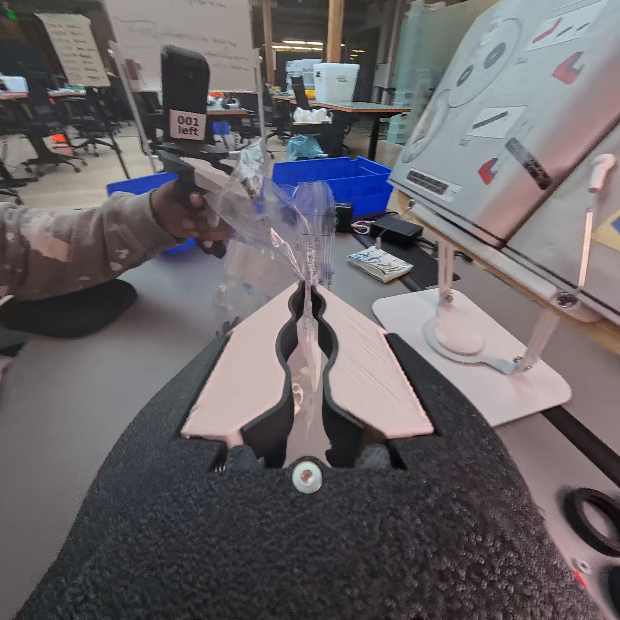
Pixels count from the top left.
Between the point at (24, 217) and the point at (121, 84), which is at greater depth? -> point at (121, 84)
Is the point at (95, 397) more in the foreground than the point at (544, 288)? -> No.
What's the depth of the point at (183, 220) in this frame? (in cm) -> 32.3
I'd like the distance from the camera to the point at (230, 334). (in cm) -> 9.6
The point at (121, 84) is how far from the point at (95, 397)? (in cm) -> 611.5
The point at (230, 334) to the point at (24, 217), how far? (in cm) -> 44.1
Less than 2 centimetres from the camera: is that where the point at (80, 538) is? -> No.
